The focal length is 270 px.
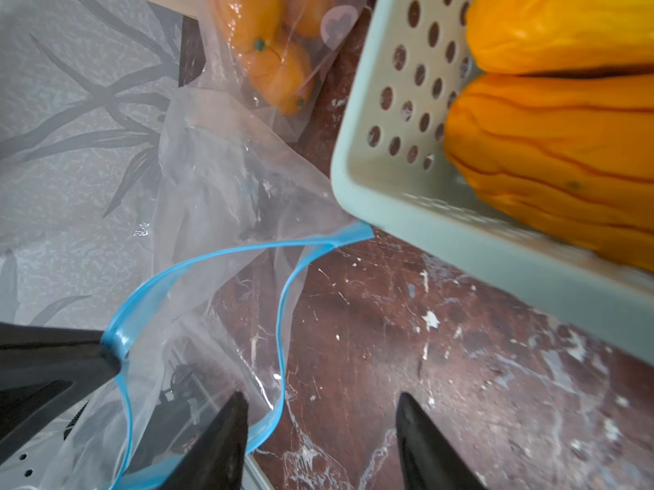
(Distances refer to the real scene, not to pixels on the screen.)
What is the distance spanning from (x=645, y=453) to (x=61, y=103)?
2.613 feet

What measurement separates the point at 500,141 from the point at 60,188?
70.9cm

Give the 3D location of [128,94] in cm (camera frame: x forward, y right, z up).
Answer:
(55.9, -41.4, 29.2)

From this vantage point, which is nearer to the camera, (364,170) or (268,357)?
(364,170)

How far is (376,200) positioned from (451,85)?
0.258 ft

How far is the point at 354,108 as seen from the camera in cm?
11.2

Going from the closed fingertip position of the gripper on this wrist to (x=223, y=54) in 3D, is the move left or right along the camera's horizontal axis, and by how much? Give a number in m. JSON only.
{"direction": "left", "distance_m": 0.067}

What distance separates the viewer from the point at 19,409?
4.01 inches

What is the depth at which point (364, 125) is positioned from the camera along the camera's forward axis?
11.5 centimetres

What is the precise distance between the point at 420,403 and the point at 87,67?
741 mm

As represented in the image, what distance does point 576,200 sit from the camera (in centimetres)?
9.3

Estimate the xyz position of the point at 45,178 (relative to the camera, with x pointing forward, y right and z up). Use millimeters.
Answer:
(496, -527, 115)

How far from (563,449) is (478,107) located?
0.149 m

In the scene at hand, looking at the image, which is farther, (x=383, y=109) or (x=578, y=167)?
(x=383, y=109)

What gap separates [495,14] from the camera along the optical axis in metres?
0.109

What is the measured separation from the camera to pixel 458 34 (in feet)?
0.416

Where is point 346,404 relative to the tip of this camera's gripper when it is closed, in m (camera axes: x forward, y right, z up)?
(0.124, 0.017, -0.067)

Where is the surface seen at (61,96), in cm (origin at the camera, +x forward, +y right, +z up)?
(49.4, -49.2, 25.7)

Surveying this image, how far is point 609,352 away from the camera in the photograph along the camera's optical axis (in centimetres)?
11.9

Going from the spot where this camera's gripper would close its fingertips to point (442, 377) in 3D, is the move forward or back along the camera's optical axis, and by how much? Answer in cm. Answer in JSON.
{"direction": "forward", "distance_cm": 7.2}

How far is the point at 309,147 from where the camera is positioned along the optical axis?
10.17 inches

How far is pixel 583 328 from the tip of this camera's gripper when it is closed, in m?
0.076

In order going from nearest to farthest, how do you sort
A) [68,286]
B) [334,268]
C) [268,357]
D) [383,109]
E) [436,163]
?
1. [383,109]
2. [436,163]
3. [334,268]
4. [268,357]
5. [68,286]

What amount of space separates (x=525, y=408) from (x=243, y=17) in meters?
0.249

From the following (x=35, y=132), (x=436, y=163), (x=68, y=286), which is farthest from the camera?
(x=68, y=286)

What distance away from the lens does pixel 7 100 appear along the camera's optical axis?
451 millimetres

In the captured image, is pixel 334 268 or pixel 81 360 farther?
pixel 334 268
